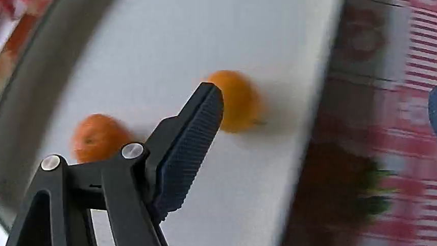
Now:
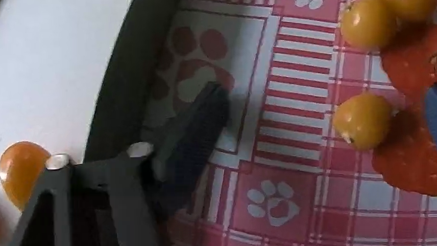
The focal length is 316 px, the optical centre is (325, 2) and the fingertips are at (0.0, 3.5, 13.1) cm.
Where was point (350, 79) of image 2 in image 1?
out of view
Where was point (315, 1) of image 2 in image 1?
[430, 0]
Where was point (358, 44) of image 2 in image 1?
out of view
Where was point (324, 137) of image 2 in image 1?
out of view
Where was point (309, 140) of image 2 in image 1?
[433, 75]
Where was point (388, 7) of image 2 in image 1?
out of view
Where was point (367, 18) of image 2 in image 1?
out of view
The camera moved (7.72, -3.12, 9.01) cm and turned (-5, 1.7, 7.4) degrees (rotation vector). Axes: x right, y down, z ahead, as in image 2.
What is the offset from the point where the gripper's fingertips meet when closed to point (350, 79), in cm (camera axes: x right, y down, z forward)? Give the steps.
Match in image 1: out of view, so can't triangulate
Estimated depth: about 12.7 cm
Right of the camera = (x - centre x) * depth / focal length = (350 - 325) * 12.7 / 316 = 1.0 cm
Down from the camera = (y - centre y) * depth / focal length = (79 - 2) * 12.7 / 316 = 3.1 cm
Offset = (right, down, depth) - fingertips = (1.0, 3.1, 12.7) - (0.0, 3.5, 13.1) = (1.0, -0.4, -0.4) cm
Between the fingers? yes
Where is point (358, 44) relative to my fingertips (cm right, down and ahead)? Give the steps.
Match in image 1: out of view, so can't triangulate
Estimated depth: about 12.4 cm
Right of the camera = (x - centre x) * depth / focal length = (358 - 325) * 12.4 / 316 = 1.3 cm
Down from the camera = (y - centre y) * depth / focal length = (44 - 2) * 12.4 / 316 = 1.6 cm
Offset = (right, down, depth) - fingertips = (1.3, 1.6, 12.4) - (0.0, 3.5, 13.1) = (1.3, -1.9, -0.7) cm
Between the fingers? no
